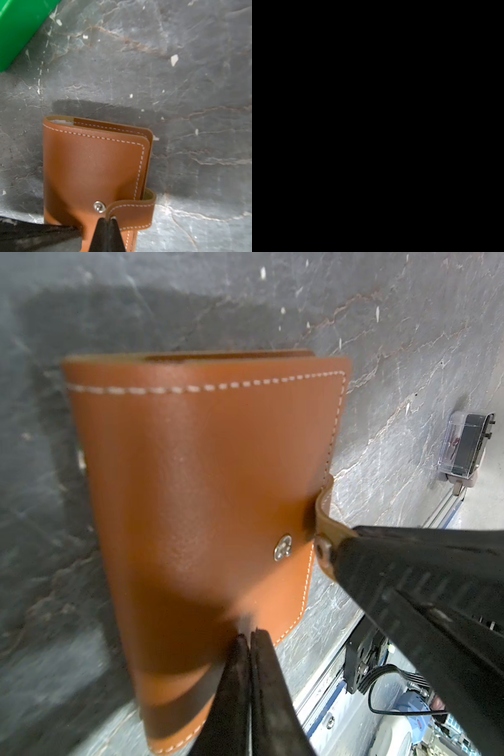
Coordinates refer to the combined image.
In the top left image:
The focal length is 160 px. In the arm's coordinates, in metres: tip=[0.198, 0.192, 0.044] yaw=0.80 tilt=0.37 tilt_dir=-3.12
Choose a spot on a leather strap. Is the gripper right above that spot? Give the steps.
Leather strap: at (132, 212)
Going straight down, the gripper lands at: (111, 209)
Error right in the image ≈ 0.014 m
Error up in the image ≈ 0.004 m
Image right, in the arm's axes = (cos(yaw), sin(yaw)) = (cos(0.80), sin(0.80)) = (0.697, 0.717)
Image up, in the arm's axes = (-sin(yaw), cos(yaw)) = (-0.717, 0.697)
Move = error right · image right + error up · image up = 0.014 · (0.697, 0.717) + 0.004 · (-0.717, 0.697) = (0.007, 0.013) m
Target = tip + move = (0.198, 0.192) + (0.007, 0.013) = (0.205, 0.205) m
Length of the move = √(0.007² + 0.013²) = 0.015 m
Lined up (within 0.02 m)? 0.015 < 0.02, so yes
